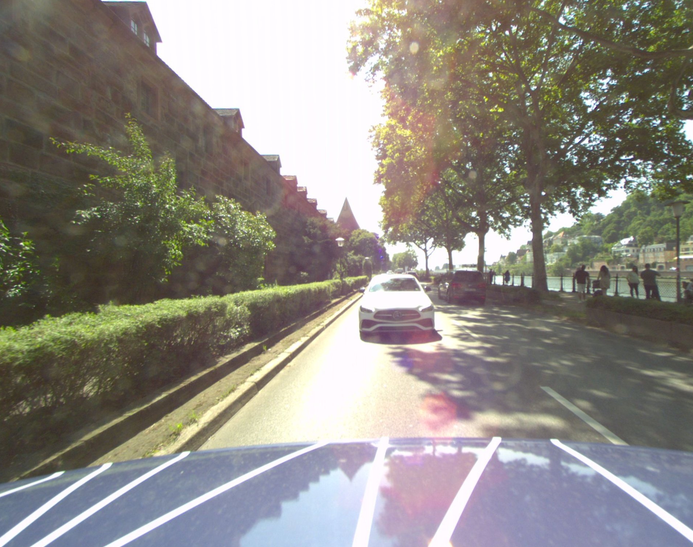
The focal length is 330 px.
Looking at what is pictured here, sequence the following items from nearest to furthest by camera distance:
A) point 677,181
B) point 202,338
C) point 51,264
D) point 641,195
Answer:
1. point 202,338
2. point 51,264
3. point 677,181
4. point 641,195

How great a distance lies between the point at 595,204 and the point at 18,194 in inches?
1352

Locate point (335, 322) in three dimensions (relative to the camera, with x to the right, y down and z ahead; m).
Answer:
(-0.27, 1.61, 10.86)

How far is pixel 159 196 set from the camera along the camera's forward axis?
869 centimetres

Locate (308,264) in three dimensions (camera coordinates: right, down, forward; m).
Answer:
(-3.20, -0.77, 30.41)

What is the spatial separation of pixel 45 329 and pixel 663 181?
79.5ft

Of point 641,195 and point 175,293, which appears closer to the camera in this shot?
point 175,293

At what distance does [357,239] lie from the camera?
72.8 meters

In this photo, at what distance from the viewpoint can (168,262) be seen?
31.6 feet

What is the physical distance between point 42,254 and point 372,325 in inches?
281

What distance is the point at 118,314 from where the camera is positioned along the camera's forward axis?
9.26 metres

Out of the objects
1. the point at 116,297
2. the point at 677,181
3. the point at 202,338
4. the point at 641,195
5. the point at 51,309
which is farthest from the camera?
the point at 641,195

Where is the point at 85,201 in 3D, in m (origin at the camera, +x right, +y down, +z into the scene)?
(-6.84, -1.93, 9.75)

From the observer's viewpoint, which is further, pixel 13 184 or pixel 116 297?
pixel 116 297

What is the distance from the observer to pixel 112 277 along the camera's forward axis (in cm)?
956

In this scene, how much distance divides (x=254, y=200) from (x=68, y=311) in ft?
49.9

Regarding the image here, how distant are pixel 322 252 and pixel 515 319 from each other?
69.9 feet

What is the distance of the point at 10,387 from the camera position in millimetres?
2432

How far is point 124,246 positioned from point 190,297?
708cm

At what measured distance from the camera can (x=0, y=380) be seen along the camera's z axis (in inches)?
95.3

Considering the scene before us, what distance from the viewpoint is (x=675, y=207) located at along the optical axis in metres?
9.70

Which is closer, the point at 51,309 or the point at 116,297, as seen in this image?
the point at 51,309

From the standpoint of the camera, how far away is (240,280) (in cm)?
1414
